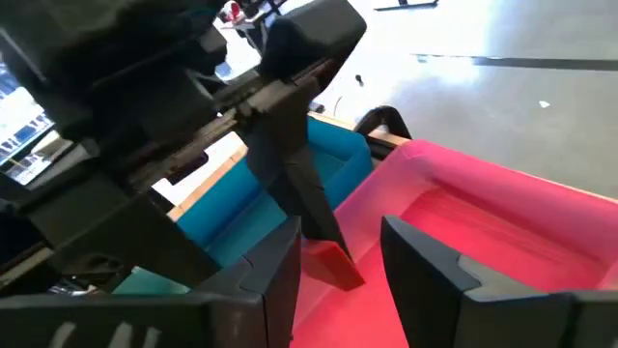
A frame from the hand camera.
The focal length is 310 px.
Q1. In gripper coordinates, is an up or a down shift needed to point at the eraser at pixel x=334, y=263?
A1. down

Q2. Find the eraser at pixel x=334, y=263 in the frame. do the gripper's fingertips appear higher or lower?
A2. higher

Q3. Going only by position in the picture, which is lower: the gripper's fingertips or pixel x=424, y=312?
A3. pixel x=424, y=312

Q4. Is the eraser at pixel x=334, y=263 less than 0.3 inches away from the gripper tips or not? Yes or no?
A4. no

